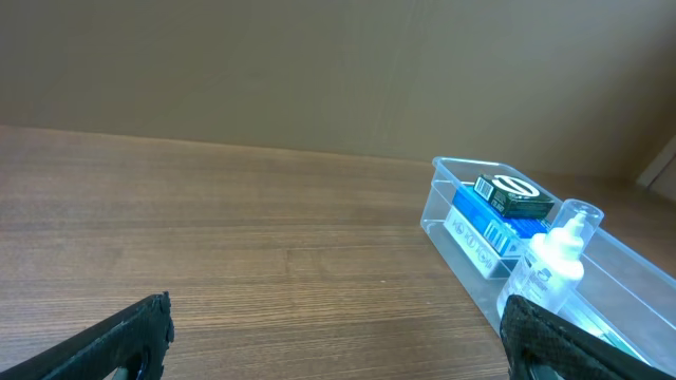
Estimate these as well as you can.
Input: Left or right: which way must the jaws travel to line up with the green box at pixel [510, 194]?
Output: Right.
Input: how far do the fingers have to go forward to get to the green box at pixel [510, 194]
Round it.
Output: Approx. 0.28 m.
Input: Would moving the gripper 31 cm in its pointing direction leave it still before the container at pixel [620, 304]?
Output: No.
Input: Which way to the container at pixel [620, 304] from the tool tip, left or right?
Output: Right.
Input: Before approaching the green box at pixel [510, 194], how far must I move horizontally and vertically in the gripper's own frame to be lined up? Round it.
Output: Right: 0.20 m and down: 0.10 m.
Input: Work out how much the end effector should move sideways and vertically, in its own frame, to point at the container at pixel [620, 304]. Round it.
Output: Right: 0.28 m and down: 0.18 m.
